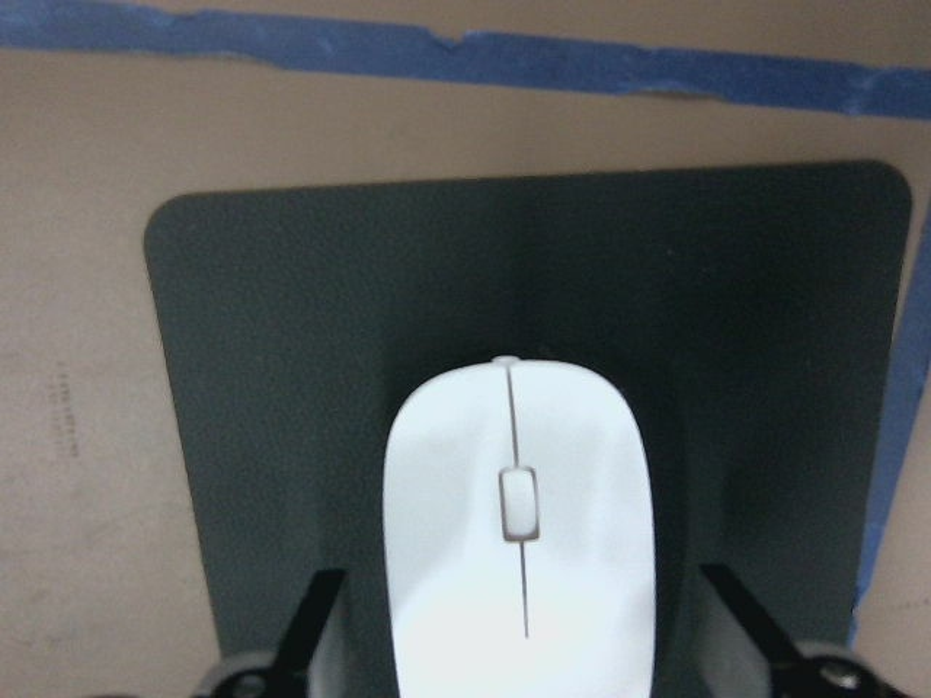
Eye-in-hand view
How far to the left or right of where the gripper is pointing is the mouse?
Left: 0.2 centimetres
Compute the up-down displacement of the mouse from the gripper's pointing axis in the tool frame.
Up: 2.9 centimetres
